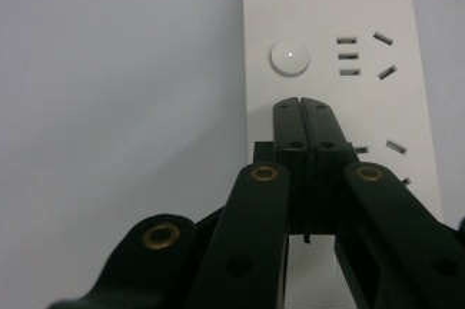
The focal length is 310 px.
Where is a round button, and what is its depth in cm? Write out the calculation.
Pixel: (289, 57)
Opposite edges: (271, 57), (309, 57)
Apparent span = 309 − 271 = 38 px
Physical span ≈ 1.5 cm
Distance = focal length × physical span ÷ apparent span = 310 × 1.5 ÷ 38 = 12.2 cm
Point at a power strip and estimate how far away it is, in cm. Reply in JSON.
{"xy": [334, 53], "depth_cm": 11.9}
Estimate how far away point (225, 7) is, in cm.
15.3
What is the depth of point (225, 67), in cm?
14.7
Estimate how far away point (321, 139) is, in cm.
8.3
